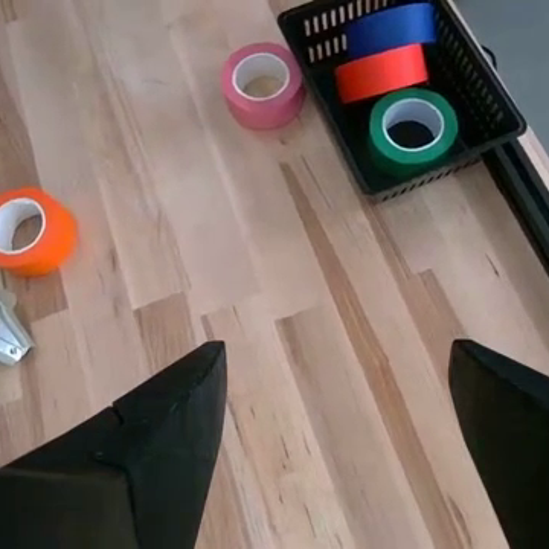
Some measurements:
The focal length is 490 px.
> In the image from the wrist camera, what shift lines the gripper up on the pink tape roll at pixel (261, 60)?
Left by 39 mm / up by 77 mm.
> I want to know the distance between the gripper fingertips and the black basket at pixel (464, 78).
299 mm.
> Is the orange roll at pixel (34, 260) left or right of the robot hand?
Left.
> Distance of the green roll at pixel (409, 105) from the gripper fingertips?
287 mm.
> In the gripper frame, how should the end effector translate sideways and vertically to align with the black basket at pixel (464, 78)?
Right by 105 mm / up by 64 mm.
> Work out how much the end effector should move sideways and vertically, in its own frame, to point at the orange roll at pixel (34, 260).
Left by 195 mm / down by 55 mm.
